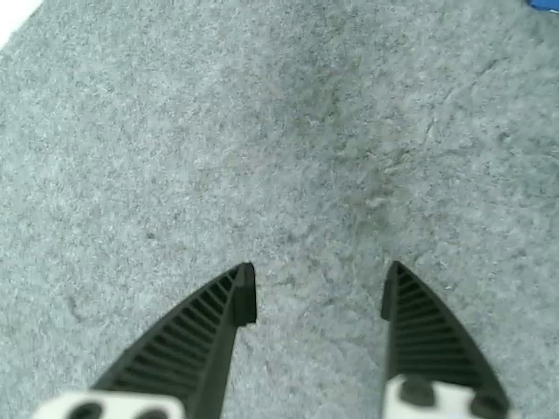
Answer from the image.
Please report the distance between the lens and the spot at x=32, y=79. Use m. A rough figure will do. 0.34 m
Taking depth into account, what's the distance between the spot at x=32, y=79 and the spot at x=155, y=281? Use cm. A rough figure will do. 20 cm
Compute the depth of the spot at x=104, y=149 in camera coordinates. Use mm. 322 mm
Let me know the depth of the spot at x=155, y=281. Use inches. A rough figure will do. 12 in
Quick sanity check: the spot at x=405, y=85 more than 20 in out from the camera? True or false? false
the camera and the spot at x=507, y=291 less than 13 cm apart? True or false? false
